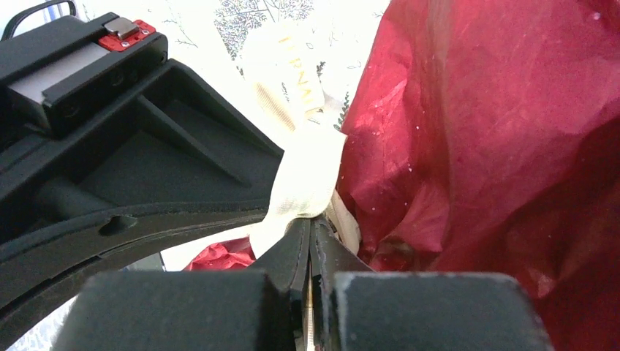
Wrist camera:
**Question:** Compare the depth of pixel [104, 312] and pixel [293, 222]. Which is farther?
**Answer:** Pixel [293, 222] is the more distant one.

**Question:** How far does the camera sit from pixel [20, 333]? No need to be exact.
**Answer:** The depth is 10 centimeters.

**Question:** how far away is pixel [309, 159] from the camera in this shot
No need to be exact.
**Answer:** Pixel [309, 159] sits about 13 centimeters away.

